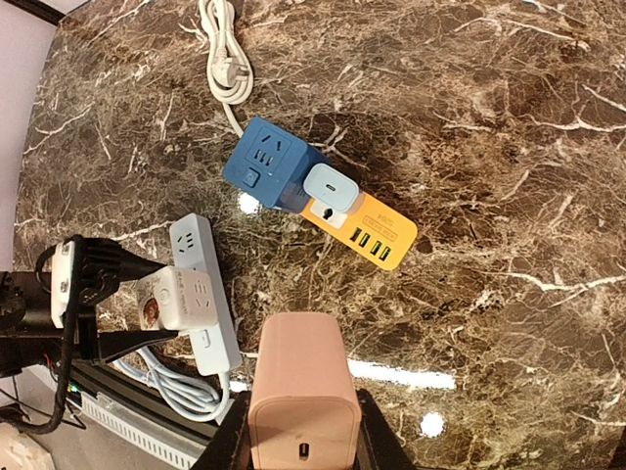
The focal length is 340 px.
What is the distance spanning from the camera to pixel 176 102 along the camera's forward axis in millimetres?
405

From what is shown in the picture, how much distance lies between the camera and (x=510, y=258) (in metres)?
0.28

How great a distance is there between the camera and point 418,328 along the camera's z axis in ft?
1.00

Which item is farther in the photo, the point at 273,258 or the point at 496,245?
the point at 273,258

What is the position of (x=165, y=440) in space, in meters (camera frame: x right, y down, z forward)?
(-0.201, 0.298, 0.399)

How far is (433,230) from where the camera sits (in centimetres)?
30.3

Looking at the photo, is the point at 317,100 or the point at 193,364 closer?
the point at 317,100

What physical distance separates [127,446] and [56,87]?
27.67 inches

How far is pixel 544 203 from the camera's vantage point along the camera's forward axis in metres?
0.27

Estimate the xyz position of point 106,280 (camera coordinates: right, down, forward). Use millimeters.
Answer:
(-120, 27, 179)

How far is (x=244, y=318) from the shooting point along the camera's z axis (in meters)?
0.36

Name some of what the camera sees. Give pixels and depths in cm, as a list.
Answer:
- pink charger plug (298, 392): 7.2 cm
- orange power strip (378, 233): 29.0 cm
- light blue charger (330, 186): 26.0 cm
- blue cube socket (266, 166): 25.8 cm

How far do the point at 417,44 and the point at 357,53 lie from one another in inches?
2.63

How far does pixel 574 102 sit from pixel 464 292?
23.7 cm

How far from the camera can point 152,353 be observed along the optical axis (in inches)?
15.15

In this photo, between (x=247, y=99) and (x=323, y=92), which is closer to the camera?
(x=323, y=92)

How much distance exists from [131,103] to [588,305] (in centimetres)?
63.6

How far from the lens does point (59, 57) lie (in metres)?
0.53
